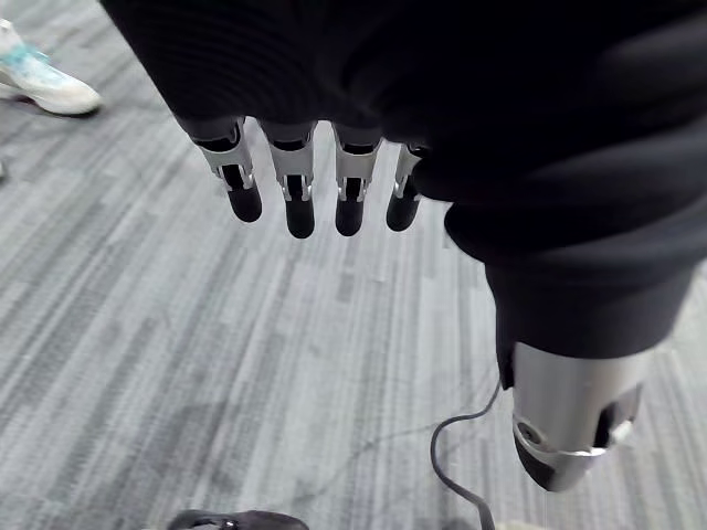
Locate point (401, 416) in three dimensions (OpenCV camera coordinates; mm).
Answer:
(66, 236, 561)

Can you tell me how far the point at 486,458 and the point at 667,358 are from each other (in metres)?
0.495

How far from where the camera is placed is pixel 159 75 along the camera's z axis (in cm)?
7.9

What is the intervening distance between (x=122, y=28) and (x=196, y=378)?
0.573 meters

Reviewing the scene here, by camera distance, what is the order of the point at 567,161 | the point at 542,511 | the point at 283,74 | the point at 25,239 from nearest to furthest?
the point at 567,161, the point at 283,74, the point at 542,511, the point at 25,239

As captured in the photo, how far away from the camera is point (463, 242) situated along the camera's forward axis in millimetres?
67

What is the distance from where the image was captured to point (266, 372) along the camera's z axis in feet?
1.865

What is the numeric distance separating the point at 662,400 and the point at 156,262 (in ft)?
3.360

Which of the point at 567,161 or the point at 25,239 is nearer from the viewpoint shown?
the point at 567,161

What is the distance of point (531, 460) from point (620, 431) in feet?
0.088

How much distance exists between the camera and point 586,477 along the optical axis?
1.798 feet

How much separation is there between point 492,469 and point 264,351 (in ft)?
1.379

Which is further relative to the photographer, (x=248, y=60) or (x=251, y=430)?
(x=251, y=430)

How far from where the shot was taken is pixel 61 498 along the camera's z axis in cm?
44.1

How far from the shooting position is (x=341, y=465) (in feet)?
1.670

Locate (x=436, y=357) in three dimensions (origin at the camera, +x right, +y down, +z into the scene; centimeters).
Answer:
(14.1, 15.3, 63.0)

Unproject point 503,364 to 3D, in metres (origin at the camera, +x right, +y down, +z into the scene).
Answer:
(0.033, 0.021, 0.079)

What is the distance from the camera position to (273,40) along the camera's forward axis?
61 mm

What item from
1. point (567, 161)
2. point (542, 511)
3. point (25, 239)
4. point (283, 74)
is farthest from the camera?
point (25, 239)

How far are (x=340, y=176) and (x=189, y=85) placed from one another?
3.29 inches

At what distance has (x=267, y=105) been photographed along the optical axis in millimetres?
80

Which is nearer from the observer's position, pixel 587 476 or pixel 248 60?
pixel 248 60

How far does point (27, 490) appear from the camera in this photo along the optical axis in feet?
1.440
